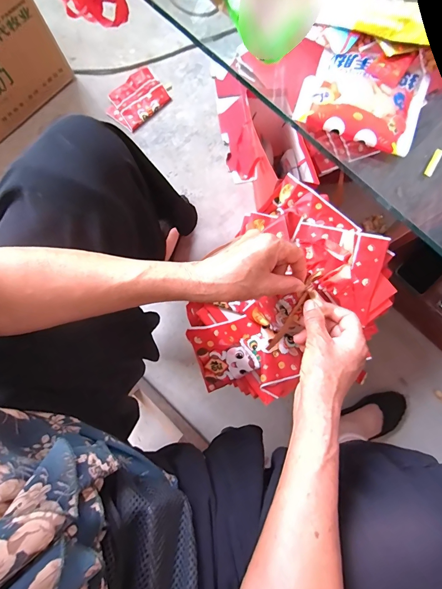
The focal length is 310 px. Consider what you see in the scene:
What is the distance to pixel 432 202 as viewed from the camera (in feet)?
4.006

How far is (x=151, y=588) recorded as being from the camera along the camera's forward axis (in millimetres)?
254

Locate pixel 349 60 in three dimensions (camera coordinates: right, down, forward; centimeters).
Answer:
(13.5, -24.7, 32.9)

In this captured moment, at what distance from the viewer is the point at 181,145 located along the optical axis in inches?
33.96

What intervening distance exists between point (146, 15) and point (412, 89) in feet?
3.032

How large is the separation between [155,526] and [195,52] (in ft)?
3.582

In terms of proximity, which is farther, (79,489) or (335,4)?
(335,4)

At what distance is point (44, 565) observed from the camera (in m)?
0.181

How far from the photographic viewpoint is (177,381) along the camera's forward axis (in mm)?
741

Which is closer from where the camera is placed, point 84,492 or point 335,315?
point 84,492

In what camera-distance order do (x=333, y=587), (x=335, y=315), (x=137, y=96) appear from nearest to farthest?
(x=333, y=587) < (x=335, y=315) < (x=137, y=96)

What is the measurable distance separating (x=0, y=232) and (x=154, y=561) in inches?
13.31

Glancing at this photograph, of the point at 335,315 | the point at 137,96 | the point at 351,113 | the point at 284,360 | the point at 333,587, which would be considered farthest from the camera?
the point at 137,96

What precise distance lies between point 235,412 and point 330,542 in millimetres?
500

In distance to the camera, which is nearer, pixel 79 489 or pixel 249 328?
pixel 79 489

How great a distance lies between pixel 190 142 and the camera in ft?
2.825

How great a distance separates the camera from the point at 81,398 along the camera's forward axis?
0.368m

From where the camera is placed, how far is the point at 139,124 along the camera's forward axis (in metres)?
0.863

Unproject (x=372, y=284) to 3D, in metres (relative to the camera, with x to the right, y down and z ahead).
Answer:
(0.246, -0.016, 0.507)

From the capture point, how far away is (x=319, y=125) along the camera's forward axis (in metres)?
0.322

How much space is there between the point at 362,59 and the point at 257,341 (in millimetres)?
379

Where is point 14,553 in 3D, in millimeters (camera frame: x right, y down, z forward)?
(-115, 144, 174)

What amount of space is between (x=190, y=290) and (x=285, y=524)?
0.214 meters
